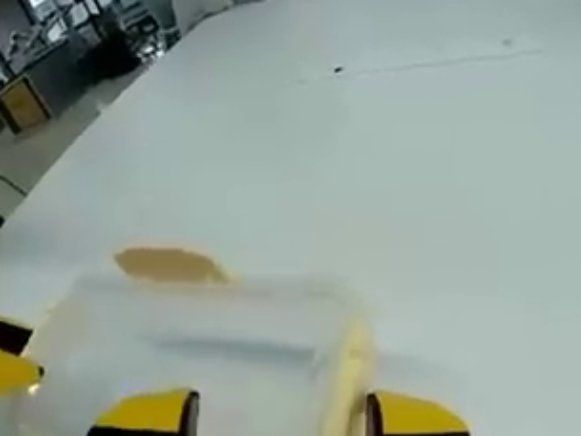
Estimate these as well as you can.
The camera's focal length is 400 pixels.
(1) Would you say the spot at pixel (153, 153) or the spot at pixel (260, 155) is farther from the camera?
Solution: spot at pixel (153, 153)
(2) Okay, the spot at pixel (268, 188) versus the spot at pixel (25, 79): which one's closer to the camera?
Solution: spot at pixel (268, 188)
(3) Taking depth into account, what's the distance between the spot at pixel (260, 155) and the spot at pixel (35, 371) in mm? Leave out the unit.
Solution: 283
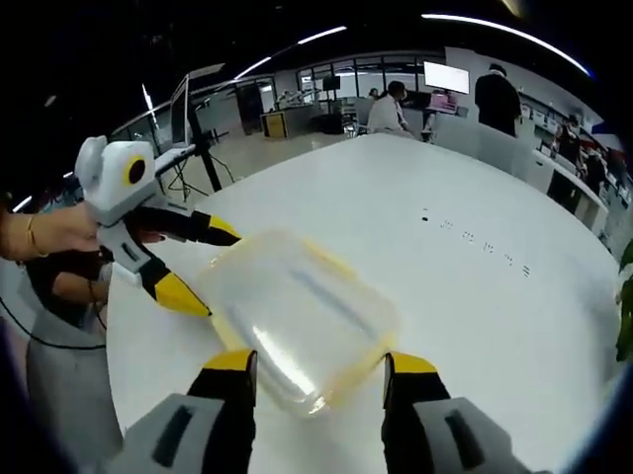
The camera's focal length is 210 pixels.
(4) Would you say the spot at pixel (427, 202) or the spot at pixel (363, 285) is farther from the camera?
Solution: spot at pixel (427, 202)
(5) Okay, the spot at pixel (257, 166) versus the spot at pixel (283, 360): which one's closer to the camera?
Solution: spot at pixel (283, 360)
(6) Taking depth into account, what's the distance between the spot at pixel (257, 166) and the spot at pixel (363, 285) in mm? Leave out the unit.
Solution: 2796
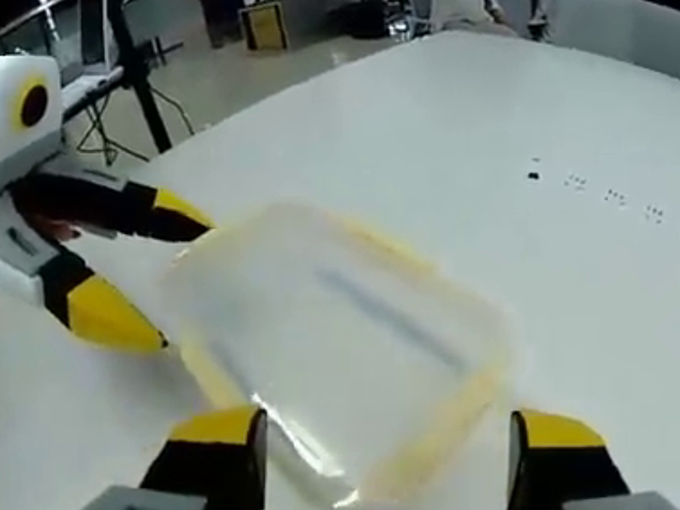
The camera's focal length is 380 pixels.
(7) Would you say the spot at pixel (587, 339) or the spot at pixel (161, 307) is farther from the camera?
Solution: spot at pixel (161, 307)
(8) Okay, the spot at pixel (397, 435) versus the spot at pixel (210, 296): which one's closer to the camera?
Solution: spot at pixel (397, 435)
(9) Taking depth into account, what's the distance between the spot at pixel (262, 336) and the spot at pixel (222, 222) in mm? Leave out the unit.
Solution: 157
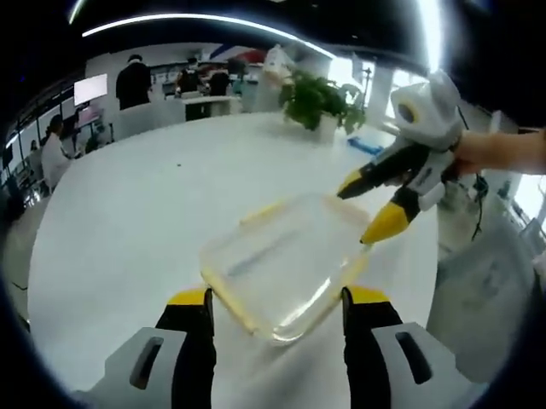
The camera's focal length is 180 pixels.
(10) Would you say the spot at pixel (316, 87) or the spot at pixel (289, 114) is farther from the camera?
Solution: spot at pixel (289, 114)
(11) Okay, the spot at pixel (131, 210) versus the spot at pixel (283, 136): which one's closer to the camera?
Solution: spot at pixel (131, 210)
(12) Taking depth into account, what's the distance between the spot at pixel (316, 87) and the spot at pixel (289, 114) in mm? Leave out the unit.
Solution: 193
